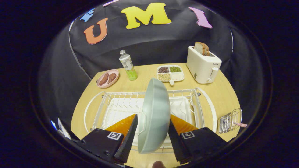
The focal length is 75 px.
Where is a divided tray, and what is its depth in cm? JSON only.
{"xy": [170, 73], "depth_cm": 46.9}
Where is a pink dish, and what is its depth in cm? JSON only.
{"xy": [108, 78], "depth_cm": 52.6}
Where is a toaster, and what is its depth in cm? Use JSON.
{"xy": [203, 66], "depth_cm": 28.6}
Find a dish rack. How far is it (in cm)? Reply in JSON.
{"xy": [111, 105], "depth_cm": 33.9}
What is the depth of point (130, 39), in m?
0.477
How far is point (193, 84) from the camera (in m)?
0.390
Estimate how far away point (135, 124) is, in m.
0.110
